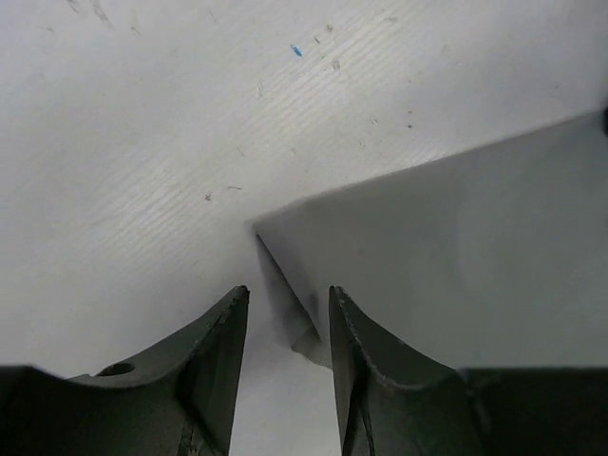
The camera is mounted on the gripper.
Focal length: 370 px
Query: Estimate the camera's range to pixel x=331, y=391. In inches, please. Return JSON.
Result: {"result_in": 7.4}
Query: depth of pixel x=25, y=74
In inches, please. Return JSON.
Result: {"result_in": 6.0}
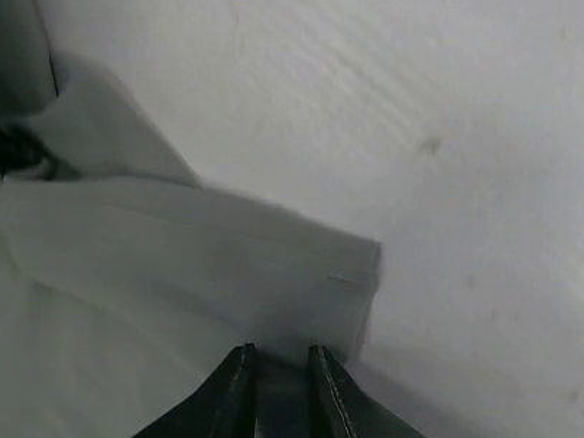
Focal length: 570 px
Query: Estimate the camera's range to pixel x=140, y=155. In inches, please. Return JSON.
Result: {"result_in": 6.7}
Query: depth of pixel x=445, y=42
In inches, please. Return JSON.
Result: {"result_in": 5.6}
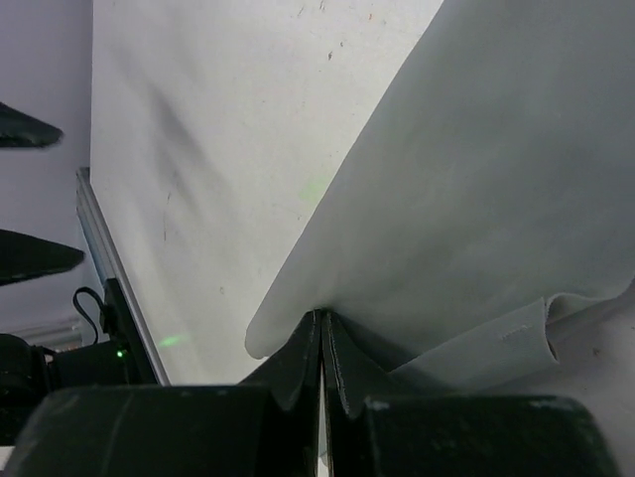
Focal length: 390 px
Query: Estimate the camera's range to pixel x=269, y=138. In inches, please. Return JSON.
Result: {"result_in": 6.6}
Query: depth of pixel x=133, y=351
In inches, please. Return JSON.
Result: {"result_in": 14.2}
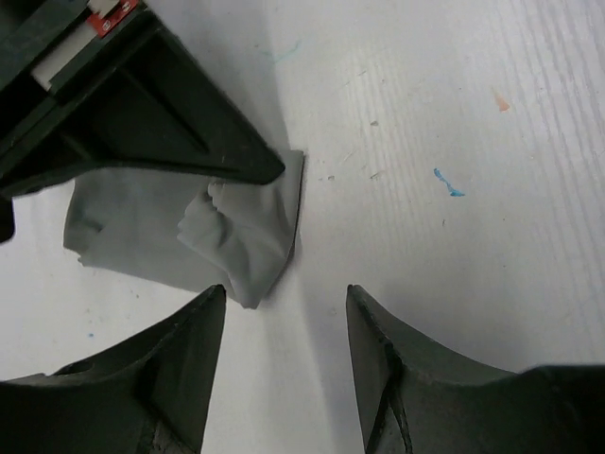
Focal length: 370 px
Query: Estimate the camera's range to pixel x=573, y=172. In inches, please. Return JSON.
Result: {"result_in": 5.3}
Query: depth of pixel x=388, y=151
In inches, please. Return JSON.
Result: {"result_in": 6.5}
